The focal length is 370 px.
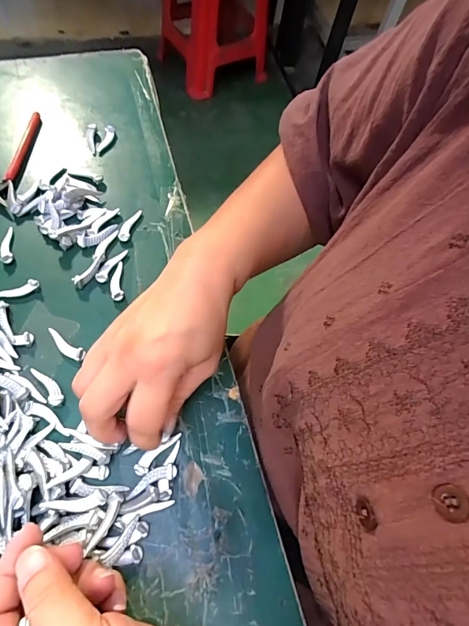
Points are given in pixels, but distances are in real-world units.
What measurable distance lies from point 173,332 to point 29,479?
0.439ft

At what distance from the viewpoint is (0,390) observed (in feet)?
0.817

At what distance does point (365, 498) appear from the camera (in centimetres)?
17.0

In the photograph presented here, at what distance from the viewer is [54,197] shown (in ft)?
1.115

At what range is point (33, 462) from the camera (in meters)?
0.229

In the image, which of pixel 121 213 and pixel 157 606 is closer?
pixel 157 606

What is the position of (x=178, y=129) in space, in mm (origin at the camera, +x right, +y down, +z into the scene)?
(-231, -720, 1481)

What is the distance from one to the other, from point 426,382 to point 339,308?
5.6 cm

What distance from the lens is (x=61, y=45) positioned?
5.429 feet

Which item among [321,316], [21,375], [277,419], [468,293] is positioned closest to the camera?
[468,293]

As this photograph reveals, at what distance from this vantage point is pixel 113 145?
39.7cm

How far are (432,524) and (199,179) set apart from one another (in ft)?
4.694

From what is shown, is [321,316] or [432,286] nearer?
[432,286]

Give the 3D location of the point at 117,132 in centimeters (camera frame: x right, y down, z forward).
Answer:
(-13.1, -19.7, 40.7)

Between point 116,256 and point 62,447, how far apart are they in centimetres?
16.7

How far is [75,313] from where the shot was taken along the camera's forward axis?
30.0cm

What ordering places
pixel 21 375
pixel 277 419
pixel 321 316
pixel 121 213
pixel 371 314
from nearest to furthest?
pixel 371 314, pixel 321 316, pixel 277 419, pixel 21 375, pixel 121 213

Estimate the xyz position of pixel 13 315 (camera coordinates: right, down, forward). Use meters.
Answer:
(-0.183, 0.003, 0.290)

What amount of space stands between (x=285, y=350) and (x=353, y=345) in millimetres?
48

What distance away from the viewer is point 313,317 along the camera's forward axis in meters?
0.216

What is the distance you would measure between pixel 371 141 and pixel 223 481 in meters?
0.245

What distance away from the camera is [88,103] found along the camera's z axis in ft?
1.394

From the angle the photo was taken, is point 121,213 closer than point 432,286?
No
